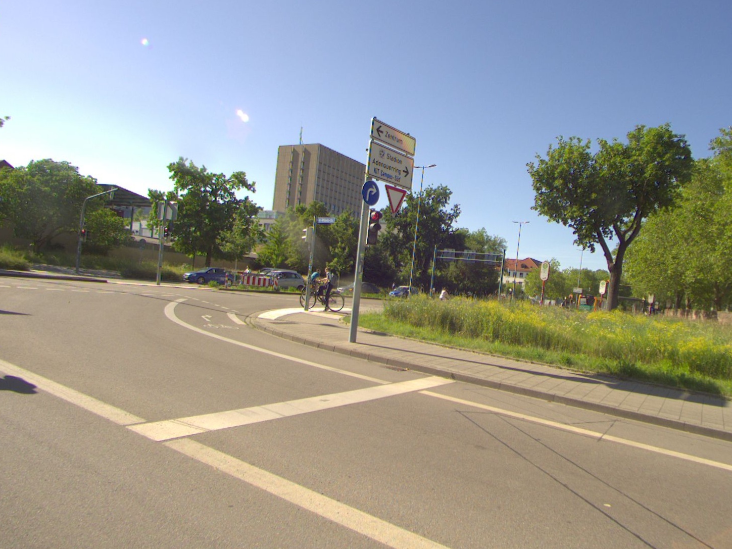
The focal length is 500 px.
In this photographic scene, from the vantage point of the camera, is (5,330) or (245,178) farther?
(245,178)

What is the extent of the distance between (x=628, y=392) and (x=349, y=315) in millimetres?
11334

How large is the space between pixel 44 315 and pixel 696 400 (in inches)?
538

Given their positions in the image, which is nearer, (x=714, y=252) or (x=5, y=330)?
(x=5, y=330)

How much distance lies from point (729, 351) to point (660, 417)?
5513mm

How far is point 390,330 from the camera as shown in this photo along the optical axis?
47.7 ft

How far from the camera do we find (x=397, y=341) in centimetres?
1318

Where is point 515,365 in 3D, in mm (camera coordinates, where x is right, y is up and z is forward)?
(3391, -2003, 11014)

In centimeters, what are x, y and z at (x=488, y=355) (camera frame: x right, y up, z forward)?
(305, -195, 1209)

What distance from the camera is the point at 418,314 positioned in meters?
15.5

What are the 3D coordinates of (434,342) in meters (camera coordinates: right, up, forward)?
(1.86, -1.76, 13.24)

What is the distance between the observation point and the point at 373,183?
480 inches

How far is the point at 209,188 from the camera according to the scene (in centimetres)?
5896

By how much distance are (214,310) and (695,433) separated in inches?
558

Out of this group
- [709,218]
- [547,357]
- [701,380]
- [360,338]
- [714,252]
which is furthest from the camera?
[714,252]

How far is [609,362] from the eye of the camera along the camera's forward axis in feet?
36.4

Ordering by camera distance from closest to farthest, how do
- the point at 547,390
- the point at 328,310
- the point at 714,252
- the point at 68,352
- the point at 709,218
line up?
1. the point at 68,352
2. the point at 547,390
3. the point at 328,310
4. the point at 709,218
5. the point at 714,252

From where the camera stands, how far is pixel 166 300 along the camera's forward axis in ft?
59.0

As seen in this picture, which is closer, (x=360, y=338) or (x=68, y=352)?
(x=68, y=352)

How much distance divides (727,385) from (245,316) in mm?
13261

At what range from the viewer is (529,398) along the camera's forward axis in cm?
844

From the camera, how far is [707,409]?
26.9ft

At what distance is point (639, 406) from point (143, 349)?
861 centimetres
